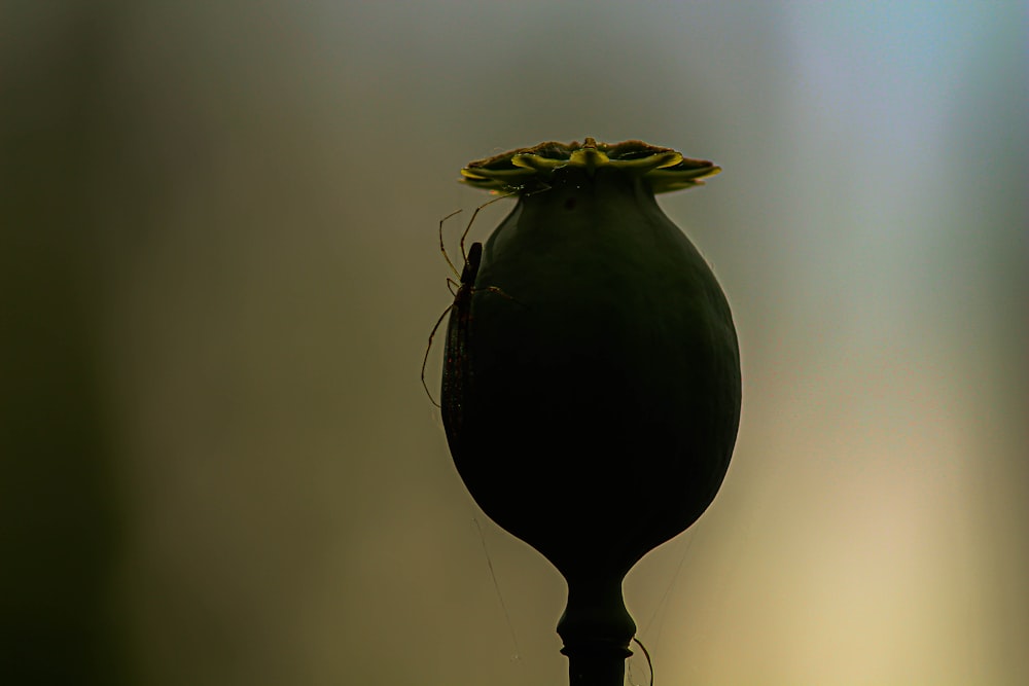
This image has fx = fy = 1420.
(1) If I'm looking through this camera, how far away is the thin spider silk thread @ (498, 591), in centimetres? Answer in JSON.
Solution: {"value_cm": 16.7}
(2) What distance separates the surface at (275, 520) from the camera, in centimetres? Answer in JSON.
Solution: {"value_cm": 17.3}
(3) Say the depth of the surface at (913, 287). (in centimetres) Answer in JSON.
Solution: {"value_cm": 16.5}
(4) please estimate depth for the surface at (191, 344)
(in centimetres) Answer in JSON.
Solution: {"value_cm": 17.7}
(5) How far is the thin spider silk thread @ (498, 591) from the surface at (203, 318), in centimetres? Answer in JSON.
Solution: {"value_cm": 5.0}
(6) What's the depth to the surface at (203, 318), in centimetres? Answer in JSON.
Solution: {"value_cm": 17.7}
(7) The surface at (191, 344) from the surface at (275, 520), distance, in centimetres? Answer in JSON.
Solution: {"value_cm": 2.5}
